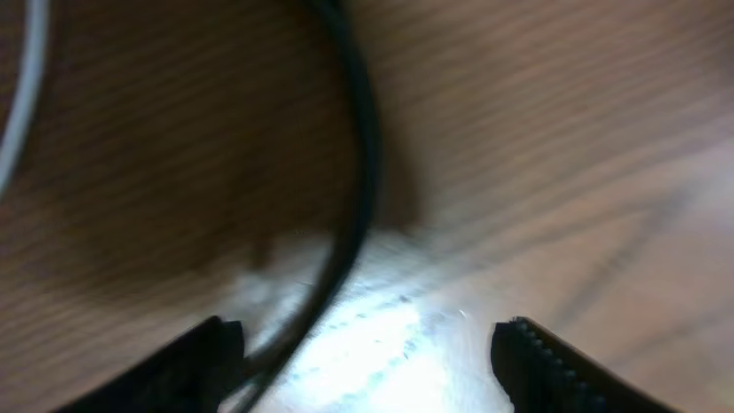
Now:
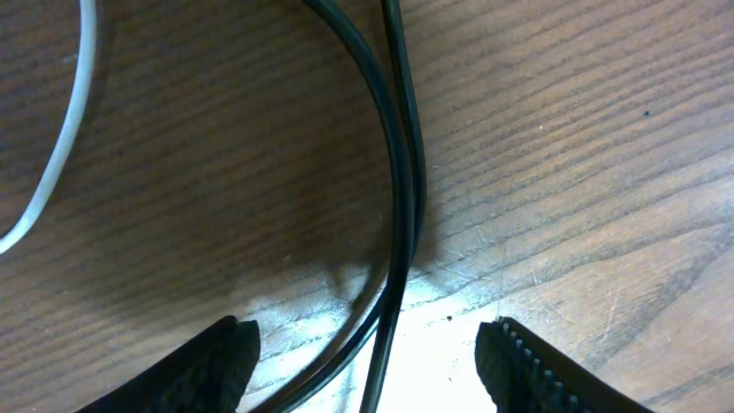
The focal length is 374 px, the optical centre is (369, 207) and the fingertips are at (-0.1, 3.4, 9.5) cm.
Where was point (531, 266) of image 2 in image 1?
[483, 251]
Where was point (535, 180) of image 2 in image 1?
[487, 169]
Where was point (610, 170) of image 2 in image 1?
[556, 159]
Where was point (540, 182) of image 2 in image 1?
[492, 171]
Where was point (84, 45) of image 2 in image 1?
[31, 58]
